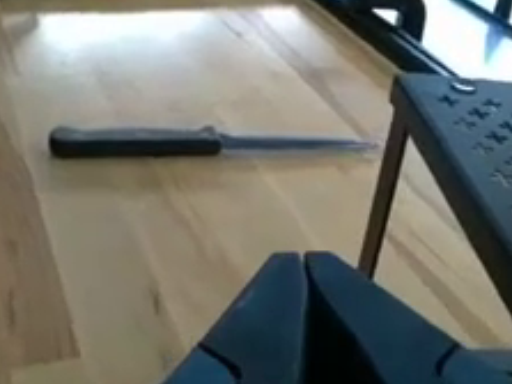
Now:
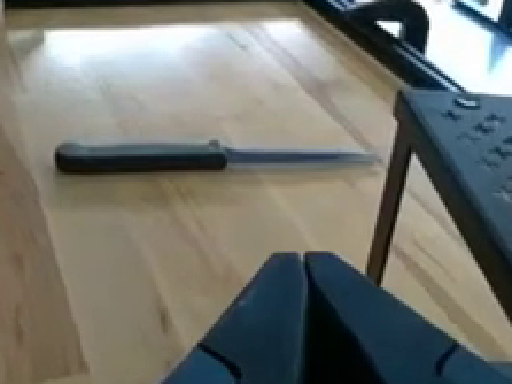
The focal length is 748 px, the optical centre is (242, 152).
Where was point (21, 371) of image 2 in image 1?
[13, 355]
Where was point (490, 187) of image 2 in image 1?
[486, 171]
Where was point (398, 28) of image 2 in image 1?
[394, 16]
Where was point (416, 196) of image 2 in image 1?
[412, 184]
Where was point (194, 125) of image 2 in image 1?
[189, 110]
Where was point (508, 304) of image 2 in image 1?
[503, 288]
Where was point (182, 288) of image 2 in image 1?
[175, 273]
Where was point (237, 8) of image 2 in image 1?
out of view
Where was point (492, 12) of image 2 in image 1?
[488, 3]
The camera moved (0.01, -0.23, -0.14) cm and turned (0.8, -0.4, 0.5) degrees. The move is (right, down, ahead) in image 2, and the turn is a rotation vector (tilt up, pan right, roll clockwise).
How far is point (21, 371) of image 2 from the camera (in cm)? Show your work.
Same point in image 1: (13, 355)
Lens distortion: small
With the camera's turn undone = (13, 355) rotated by (-0.8, 0.4, -0.5) degrees = (20, 368)
Parallax in y = 368 - 371 = -3 px, too small to triangulate
Depth: about 31.7 cm
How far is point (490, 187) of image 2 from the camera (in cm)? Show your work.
Same point in image 1: (486, 171)
Lens distortion: small
With the camera's turn undone = (486, 171) rotated by (-0.8, 0.4, -0.5) degrees = (492, 179)
Parallax in y = 179 - 187 = -8 px, too small to triangulate
Depth: about 22.1 cm
